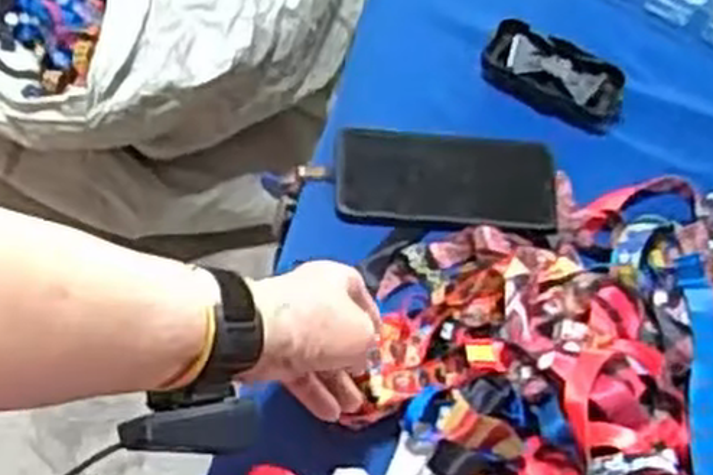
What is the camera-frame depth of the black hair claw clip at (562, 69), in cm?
84.9
